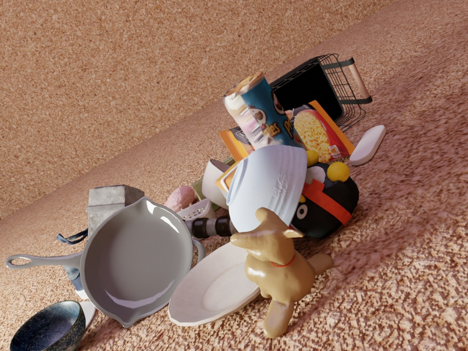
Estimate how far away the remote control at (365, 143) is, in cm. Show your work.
Edges: (381, 125), (355, 165)
True span across the view ≈ 9.1 cm
Span in the image = √((381 - 355)² + (165 - 125)²) = 48 px
Focal length ≈ 450 px
Depth = focal length · true span / span in the image = 450 · 9.1 / 48 = 85.3 cm
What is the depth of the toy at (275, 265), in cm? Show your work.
Edges: (328, 254), (267, 336)
True span across the view ≈ 11.9 cm
Span in the image = √((328 - 267)² + (336 - 254)²) = 102 px
Depth = focal length · true span / span in the image = 450 · 11.9 / 102 = 52.5 cm
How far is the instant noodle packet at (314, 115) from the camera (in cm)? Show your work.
Edges: (234, 161), (338, 126)
True span across the view ≈ 21.1 cm
Span in the image = √((338 - 234)² + (161 - 126)²) = 110 px
Depth = focal length · true span / span in the image = 450 · 21.1 / 110 = 86.3 cm
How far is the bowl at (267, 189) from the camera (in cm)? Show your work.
Edges: (256, 149), (256, 227)
True span across the view ≈ 10.7 cm
Span in the image = 227 - 149 = 78 px
Depth = focal length · true span / span in the image = 450 · 10.7 / 78 = 61.7 cm
